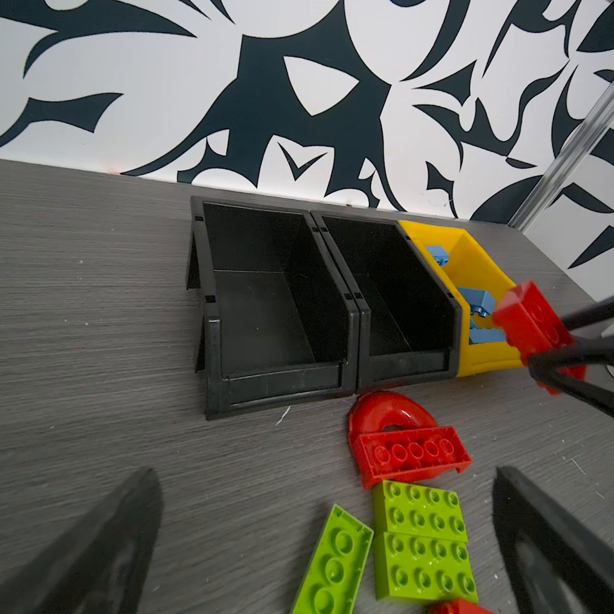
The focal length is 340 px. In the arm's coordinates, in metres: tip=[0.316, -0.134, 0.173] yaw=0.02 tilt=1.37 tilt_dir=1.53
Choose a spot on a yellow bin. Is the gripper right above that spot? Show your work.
Yellow bin: pixel (472, 271)
Going straight down, the gripper lands: below the picture
Gap right in the picture ≈ 0.245 m
Gap up in the picture ≈ 0.329 m
Picture right, in the arm's axes = (cos(yaw), sin(yaw)) = (cos(0.02), sin(0.02)) = (1.000, 0.020)
Picture up, in the arm's axes = (-sin(yaw), cos(yaw)) = (-0.020, 1.000)
Move = gap right × picture right + gap up × picture up = 0.245 × (1.000, 0.020) + 0.329 × (-0.020, 1.000) = (0.238, 0.334) m
Target = tip + move = (0.316, -0.134) + (0.238, 0.334) = (0.554, 0.200) m
Length of the move = √(0.238² + 0.334²) = 0.410 m
Lined up (within 0.02 m)? 0.410 ≥ 0.02, so no
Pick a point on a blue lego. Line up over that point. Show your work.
Blue lego: pixel (482, 303)
Going straight down, the gripper lands: below the picture
Gap right in the picture ≈ 0.233 m
Gap up in the picture ≈ 0.265 m
Picture right, in the arm's axes = (cos(yaw), sin(yaw)) = (cos(0.02), sin(0.02)) = (1.000, 0.020)
Picture up, in the arm's axes = (-sin(yaw), cos(yaw)) = (-0.020, 1.000)
Move = gap right × picture right + gap up × picture up = 0.233 × (1.000, 0.020) + 0.265 × (-0.020, 1.000) = (0.228, 0.270) m
Target = tip + move = (0.316, -0.134) + (0.228, 0.270) = (0.544, 0.136) m
Length of the move = √(0.228² + 0.270²) = 0.353 m
Lined up to begin with (within 0.02 m)? 0.353 ≥ 0.02, so no
